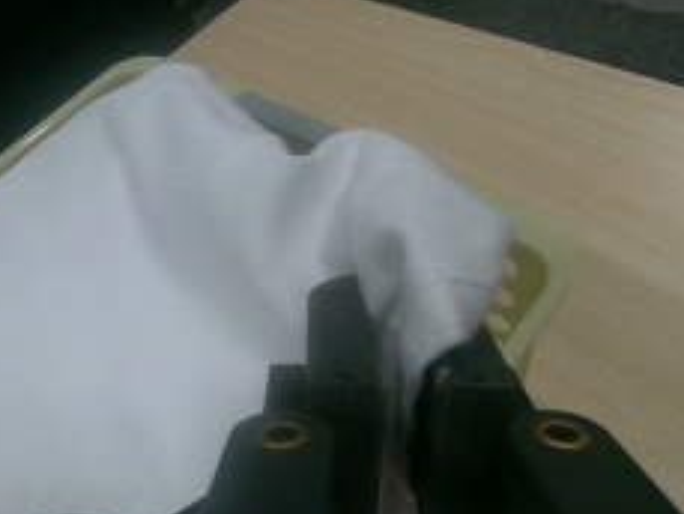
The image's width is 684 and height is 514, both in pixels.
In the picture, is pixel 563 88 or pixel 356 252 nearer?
pixel 356 252

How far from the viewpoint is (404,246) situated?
0.103 metres

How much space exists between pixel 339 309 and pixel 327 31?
352mm

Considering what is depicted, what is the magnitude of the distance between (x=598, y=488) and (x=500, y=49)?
1.155 ft

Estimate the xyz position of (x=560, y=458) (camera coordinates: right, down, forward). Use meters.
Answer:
(0.022, 0.021, 0.066)

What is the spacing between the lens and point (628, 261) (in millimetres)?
277

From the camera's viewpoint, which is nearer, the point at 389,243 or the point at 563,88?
the point at 389,243

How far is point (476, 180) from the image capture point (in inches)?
12.55

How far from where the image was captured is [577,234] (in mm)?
290

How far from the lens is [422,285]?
0.093 meters

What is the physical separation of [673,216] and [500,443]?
0.251m

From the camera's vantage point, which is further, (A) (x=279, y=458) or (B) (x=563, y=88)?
(B) (x=563, y=88)

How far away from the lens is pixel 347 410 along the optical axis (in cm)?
7.7

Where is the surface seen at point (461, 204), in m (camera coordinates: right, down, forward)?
(0.021, -0.009, 0.116)

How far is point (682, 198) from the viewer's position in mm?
293

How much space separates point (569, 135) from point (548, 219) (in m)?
0.056

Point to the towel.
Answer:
[16, 378]

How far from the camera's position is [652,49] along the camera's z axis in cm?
137.3
